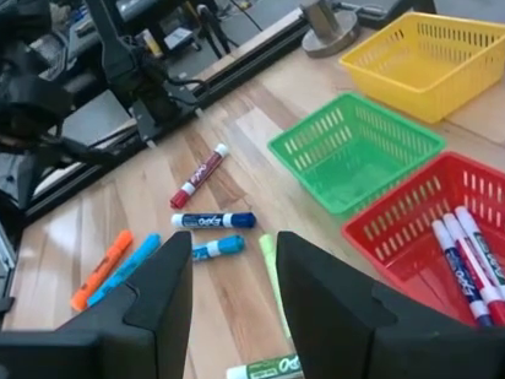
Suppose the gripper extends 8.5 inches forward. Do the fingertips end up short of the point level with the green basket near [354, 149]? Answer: Yes
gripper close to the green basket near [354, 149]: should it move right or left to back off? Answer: left
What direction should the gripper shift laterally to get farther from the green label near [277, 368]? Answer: left
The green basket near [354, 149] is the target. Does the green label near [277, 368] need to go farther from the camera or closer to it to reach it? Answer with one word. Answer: farther
